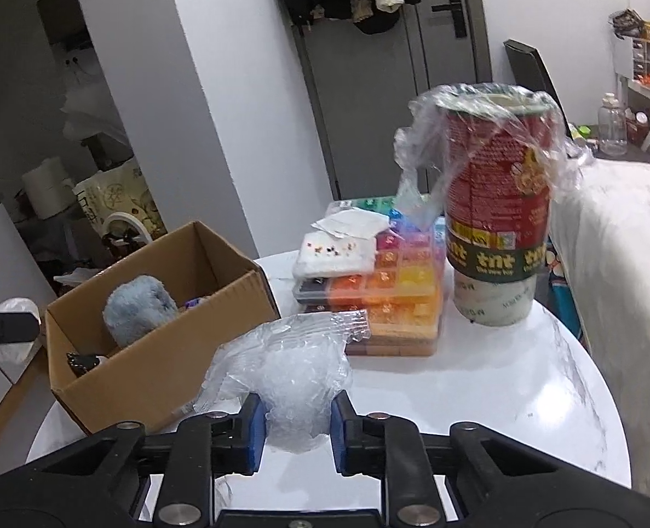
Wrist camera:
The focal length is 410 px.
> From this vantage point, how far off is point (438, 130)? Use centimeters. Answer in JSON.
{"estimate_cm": 29}
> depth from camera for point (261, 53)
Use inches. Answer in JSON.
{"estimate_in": 47}
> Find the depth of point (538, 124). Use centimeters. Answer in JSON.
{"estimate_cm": 26}
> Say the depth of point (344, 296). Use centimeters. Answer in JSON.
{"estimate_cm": 36}
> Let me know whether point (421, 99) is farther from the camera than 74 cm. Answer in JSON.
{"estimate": false}
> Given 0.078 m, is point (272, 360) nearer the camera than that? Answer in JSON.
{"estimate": false}
